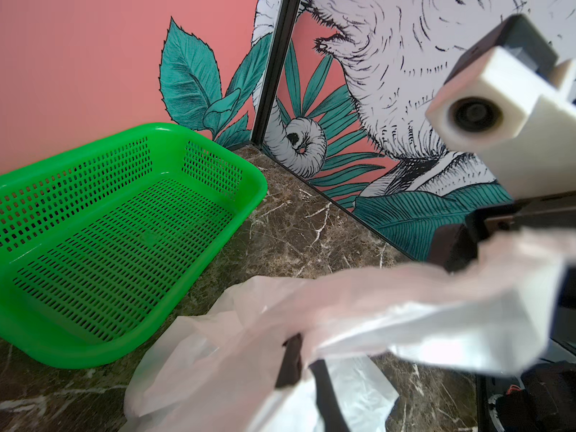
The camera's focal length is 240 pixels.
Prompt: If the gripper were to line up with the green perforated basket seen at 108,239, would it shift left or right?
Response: Left, no doubt.

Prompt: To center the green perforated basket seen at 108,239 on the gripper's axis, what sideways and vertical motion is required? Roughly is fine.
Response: Go 12 inches left and 5 inches down.

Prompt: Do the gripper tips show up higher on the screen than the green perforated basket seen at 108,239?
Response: No.

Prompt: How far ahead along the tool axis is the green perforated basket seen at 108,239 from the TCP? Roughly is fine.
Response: Around 10 inches to go.

